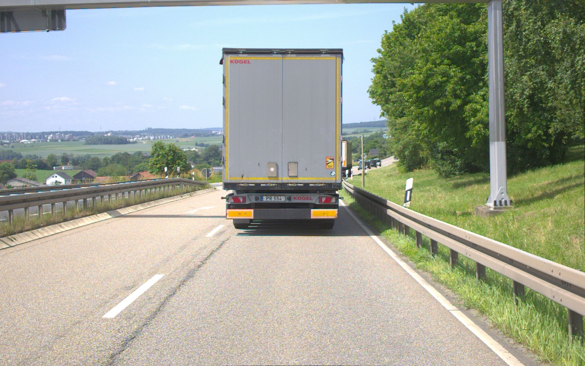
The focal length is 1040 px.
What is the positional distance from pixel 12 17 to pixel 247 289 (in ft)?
64.6

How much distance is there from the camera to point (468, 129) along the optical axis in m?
45.5

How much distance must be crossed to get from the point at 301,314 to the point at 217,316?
90 cm

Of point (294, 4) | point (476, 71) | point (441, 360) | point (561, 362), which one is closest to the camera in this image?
point (561, 362)

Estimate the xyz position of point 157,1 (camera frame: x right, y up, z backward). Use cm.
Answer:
(-363, 482, -2844)

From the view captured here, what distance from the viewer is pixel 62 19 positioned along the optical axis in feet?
98.5

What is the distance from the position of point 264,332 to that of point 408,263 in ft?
23.7

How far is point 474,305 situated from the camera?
1127 centimetres

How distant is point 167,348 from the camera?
8.81m

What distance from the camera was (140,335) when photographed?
949 cm

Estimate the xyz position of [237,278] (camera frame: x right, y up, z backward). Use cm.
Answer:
(-72, -134, -1419)

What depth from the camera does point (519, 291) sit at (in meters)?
10.9

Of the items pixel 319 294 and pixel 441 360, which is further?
pixel 319 294

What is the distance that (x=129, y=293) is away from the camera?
41.5 feet

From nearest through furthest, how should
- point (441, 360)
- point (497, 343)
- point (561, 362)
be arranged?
1. point (561, 362)
2. point (441, 360)
3. point (497, 343)

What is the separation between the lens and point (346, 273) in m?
15.0

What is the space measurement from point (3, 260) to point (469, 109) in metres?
31.1

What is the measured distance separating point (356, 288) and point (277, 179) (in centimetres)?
843

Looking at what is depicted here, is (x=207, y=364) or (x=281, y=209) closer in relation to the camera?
(x=207, y=364)

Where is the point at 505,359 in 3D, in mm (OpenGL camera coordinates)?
(1721, -1428, -8360)

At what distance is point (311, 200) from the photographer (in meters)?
21.8

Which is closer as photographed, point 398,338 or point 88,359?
point 88,359

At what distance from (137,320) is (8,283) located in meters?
3.99
